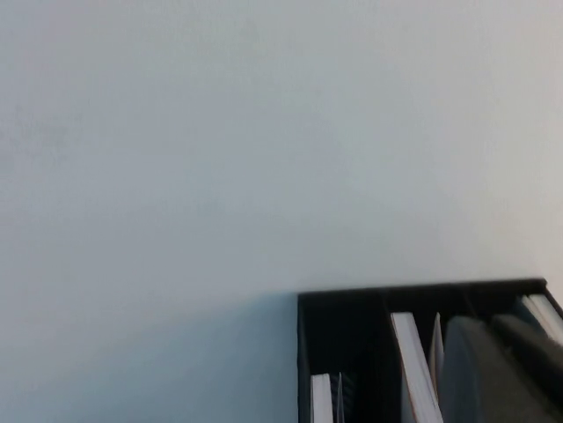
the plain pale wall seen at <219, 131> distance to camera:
44.4 cm
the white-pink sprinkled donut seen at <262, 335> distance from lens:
White-pink sprinkled donut not visible
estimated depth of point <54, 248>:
51.6 cm
